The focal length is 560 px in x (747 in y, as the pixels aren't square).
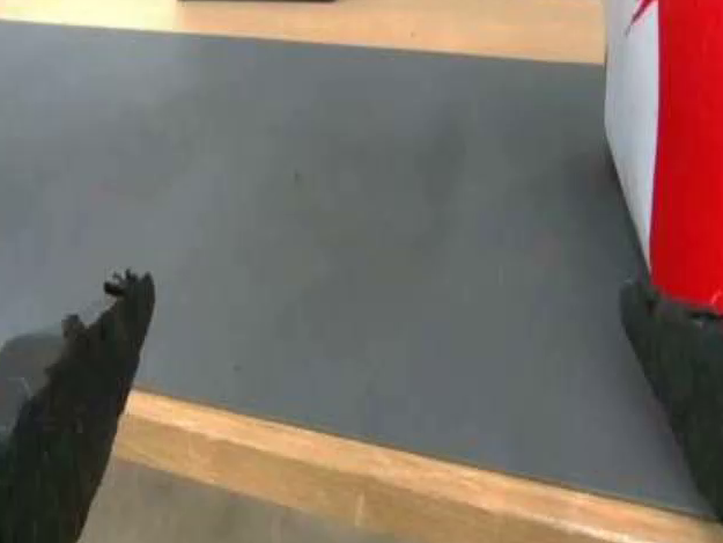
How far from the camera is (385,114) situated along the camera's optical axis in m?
0.445

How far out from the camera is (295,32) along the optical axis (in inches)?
23.43

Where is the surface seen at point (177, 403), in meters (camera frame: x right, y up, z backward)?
(-0.077, -0.041, -0.231)

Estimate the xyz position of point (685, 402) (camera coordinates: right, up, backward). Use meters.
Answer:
(0.062, -0.019, -0.109)

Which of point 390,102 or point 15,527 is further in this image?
point 390,102

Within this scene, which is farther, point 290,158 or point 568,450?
point 290,158

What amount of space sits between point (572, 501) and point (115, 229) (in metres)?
0.266

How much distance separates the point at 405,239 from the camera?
1.050 ft

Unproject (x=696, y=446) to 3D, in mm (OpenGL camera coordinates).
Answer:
(62, -24, -106)

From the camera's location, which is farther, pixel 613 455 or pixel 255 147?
pixel 255 147

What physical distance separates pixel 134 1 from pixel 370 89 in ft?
1.248

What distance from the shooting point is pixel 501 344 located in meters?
0.255

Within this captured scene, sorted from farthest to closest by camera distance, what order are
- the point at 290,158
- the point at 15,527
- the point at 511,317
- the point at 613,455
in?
the point at 290,158, the point at 511,317, the point at 613,455, the point at 15,527

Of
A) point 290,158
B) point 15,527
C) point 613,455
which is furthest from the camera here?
point 290,158

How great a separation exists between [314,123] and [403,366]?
0.227 meters

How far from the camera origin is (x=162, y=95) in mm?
469

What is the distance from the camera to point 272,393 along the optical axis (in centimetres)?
23.5

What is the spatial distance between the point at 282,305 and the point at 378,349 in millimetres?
53

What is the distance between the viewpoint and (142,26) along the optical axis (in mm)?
614

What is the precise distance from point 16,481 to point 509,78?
487 mm

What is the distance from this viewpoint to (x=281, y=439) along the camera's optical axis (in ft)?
0.711

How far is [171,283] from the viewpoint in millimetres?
293

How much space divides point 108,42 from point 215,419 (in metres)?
0.457
